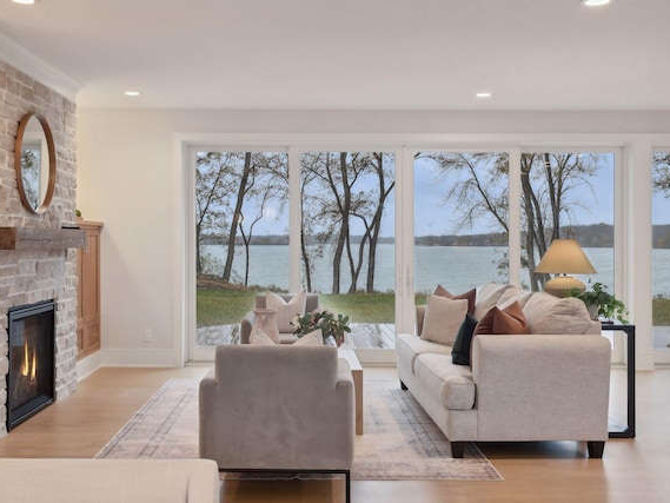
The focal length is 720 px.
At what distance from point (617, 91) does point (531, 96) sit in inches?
28.7

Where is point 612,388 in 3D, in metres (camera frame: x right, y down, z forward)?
(2.44, 1.20, 6.28)

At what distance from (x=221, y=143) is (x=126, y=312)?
6.48 feet

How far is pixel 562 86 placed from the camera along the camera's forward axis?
20.0 feet

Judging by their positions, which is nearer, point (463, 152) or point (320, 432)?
point (320, 432)

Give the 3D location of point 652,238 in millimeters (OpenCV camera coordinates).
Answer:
(3304, -135, 7443)

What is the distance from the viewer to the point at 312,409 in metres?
3.53

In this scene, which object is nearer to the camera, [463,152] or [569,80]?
[569,80]

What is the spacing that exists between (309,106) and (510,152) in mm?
2135

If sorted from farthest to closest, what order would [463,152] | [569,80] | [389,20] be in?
[463,152]
[569,80]
[389,20]

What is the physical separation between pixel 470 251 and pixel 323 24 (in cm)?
366

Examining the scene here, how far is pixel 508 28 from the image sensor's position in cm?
447

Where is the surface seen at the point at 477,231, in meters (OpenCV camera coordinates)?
(1.48, -0.21, 7.43)

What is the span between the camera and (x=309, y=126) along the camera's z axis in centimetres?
725

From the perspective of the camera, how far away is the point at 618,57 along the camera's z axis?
5143 mm

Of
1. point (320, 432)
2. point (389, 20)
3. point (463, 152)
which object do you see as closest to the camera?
point (320, 432)

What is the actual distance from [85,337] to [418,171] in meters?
3.69

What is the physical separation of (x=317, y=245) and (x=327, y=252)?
0.43 ft

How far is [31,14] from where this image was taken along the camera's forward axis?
4205 mm

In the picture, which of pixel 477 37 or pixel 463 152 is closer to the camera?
pixel 477 37

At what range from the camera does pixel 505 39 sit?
4698 millimetres

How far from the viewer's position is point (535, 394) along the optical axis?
4187 mm

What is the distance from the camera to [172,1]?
157 inches
